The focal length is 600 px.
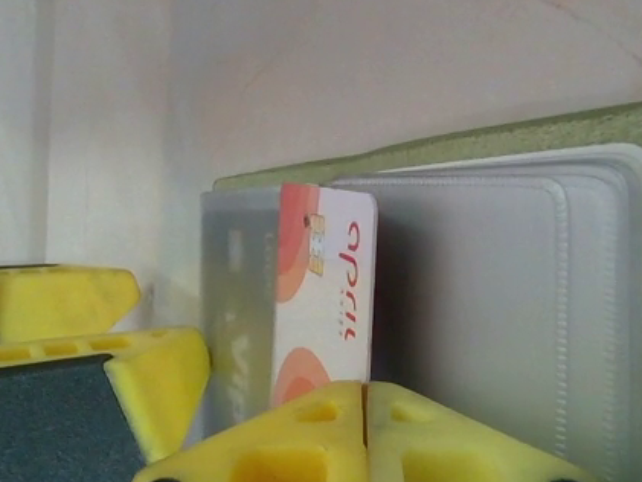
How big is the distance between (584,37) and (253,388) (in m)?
0.113

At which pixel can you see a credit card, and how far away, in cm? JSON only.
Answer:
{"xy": [325, 292], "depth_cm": 11.1}

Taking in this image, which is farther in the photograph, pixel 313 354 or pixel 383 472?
pixel 313 354

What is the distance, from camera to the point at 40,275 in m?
0.250

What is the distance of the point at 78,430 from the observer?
144 mm

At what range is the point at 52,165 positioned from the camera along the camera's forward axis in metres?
0.558

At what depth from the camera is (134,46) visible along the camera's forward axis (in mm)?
305

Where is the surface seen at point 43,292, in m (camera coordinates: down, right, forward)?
(0.020, -0.112, 0.250)

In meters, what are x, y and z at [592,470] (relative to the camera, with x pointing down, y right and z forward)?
(0.031, 0.037, 0.080)

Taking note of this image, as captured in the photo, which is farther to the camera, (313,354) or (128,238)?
(128,238)

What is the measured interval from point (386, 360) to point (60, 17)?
53.0 cm

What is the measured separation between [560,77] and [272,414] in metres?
0.063

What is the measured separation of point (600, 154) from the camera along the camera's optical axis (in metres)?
0.079

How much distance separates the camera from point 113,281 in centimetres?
26.2

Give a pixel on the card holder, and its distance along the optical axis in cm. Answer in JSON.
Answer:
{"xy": [238, 307], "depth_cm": 16.2}

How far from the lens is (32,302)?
248 millimetres

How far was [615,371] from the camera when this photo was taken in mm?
78

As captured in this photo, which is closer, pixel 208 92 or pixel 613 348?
pixel 613 348

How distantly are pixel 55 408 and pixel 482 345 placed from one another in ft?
0.325
